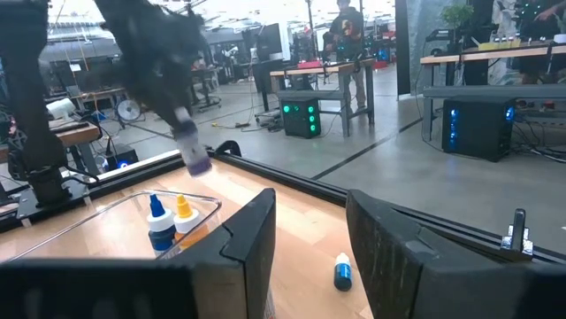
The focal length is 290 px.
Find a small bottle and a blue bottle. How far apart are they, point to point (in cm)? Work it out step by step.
Small bottle: pixel (342, 269), depth ≈ 31.0 cm
Blue bottle: pixel (160, 218), depth ≈ 31.2 cm
Offset in the image plane ≈ 20.7 cm
Depth offset = 31.2 − 31.0 = 0.2 cm
Straight-line distance = √(offset in the image plane² + depth offset²) = √(20.7² + 0.2²) = 20.7 cm
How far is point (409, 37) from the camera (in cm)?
432.3
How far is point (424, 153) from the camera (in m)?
2.620
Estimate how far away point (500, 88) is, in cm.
220.4
